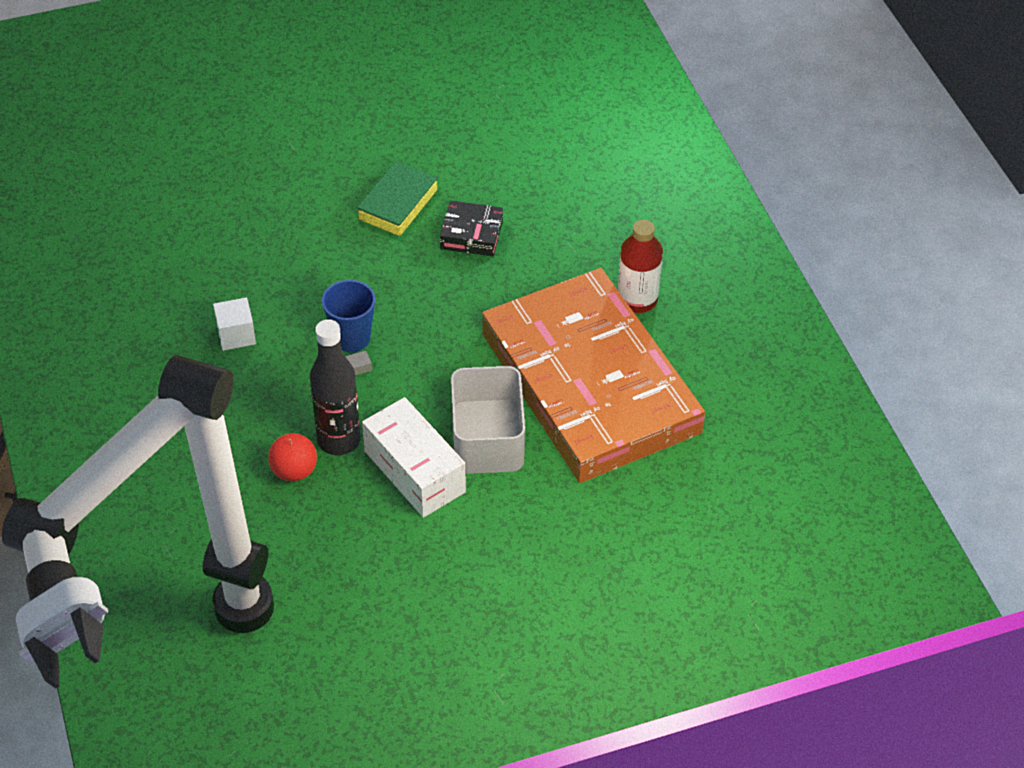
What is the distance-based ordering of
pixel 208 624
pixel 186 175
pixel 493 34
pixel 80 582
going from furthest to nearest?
pixel 493 34
pixel 186 175
pixel 208 624
pixel 80 582

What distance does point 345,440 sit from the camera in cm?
256.5

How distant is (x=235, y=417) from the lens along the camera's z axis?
262.7 centimetres

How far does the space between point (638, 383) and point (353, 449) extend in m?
0.402

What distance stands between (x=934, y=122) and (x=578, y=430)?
211.4cm

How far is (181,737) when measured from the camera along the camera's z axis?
231.4 centimetres

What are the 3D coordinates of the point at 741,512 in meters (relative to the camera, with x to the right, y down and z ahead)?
(0.307, 0.172, 2.533)

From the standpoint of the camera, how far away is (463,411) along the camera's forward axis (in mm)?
2633

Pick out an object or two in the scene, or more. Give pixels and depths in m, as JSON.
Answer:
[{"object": "block", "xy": [234, 324], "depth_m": 2.671}, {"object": "box", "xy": [414, 457], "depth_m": 2.502}]

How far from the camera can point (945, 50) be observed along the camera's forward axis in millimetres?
4375

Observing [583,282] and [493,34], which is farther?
[493,34]

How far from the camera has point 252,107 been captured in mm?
3021

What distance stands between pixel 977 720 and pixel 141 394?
3.957ft

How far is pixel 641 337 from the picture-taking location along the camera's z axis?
2.659 m

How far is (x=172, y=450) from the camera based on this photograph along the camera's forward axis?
2.590 meters

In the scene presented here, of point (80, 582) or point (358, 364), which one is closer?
point (80, 582)

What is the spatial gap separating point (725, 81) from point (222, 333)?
2083 mm

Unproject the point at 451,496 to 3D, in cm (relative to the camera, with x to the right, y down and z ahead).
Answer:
(-8.1, 15.1, 253.3)
